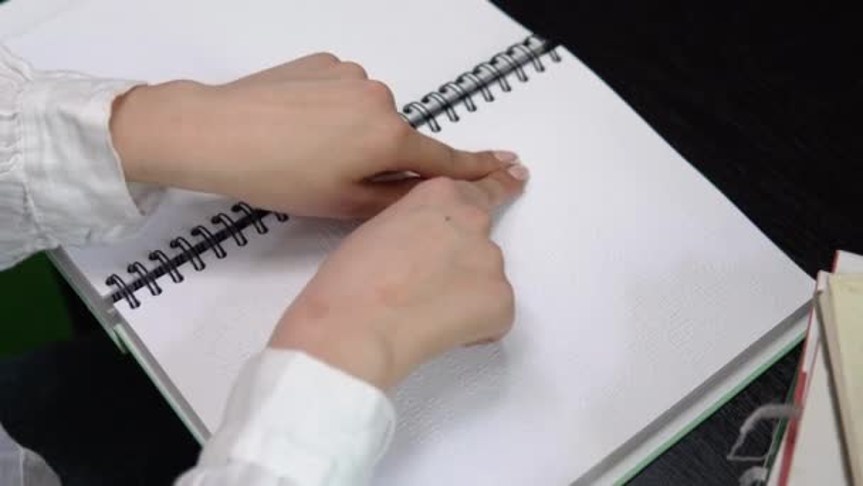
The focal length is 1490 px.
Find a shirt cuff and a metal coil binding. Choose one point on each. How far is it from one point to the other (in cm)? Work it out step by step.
Shirt cuff: at (77, 161), depth ~ 66.0 cm
Metal coil binding: at (254, 215), depth ~ 69.6 cm
Gap in the image plane ~ 7.8 cm
Depth gap = 69.6 - 66.0 = 3.6 cm
Straight-line distance = sqrt(gap in the image plane**2 + depth gap**2) = sqrt(7.8**2 + 3.6**2) = 8.6 cm
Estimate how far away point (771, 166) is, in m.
0.771
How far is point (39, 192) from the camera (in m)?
0.664
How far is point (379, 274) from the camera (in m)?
0.618
